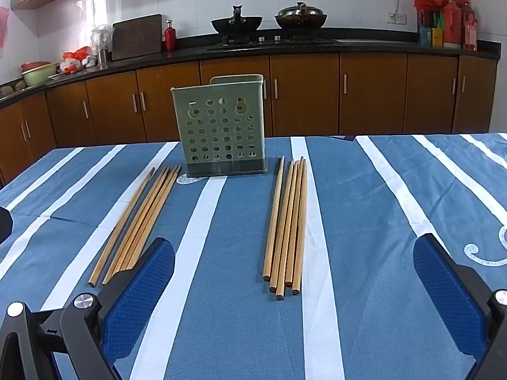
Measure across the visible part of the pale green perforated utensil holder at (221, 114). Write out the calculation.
Physical size ≈ 12.3 cm
Edge pixels: (178, 128), (263, 123)
Size in pixels = √((263 - 178)² + (128 - 123)²) = 85 px
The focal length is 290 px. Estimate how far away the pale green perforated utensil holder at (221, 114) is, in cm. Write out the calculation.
Depth = focal length × physical size / size in pixels = 290 × 12.3 / 85 = 42.0 cm
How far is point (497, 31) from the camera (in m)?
1.46
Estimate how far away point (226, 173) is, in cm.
42.7
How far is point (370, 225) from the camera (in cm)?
31.0
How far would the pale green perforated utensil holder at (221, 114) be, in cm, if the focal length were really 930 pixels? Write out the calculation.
Depth = focal length × physical size / size in pixels = 930 × 12.3 / 85 = 134.6 cm
